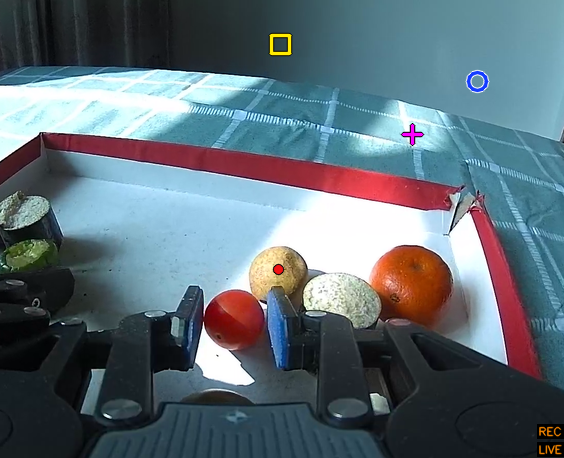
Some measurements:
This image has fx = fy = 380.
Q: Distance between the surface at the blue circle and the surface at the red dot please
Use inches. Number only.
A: 35.4
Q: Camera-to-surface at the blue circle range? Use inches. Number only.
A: 32.5
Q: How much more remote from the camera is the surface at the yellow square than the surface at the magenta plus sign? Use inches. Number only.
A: 23.9
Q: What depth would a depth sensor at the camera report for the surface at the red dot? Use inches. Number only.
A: 7.0
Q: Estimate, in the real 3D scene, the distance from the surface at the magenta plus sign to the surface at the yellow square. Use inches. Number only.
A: 29.6
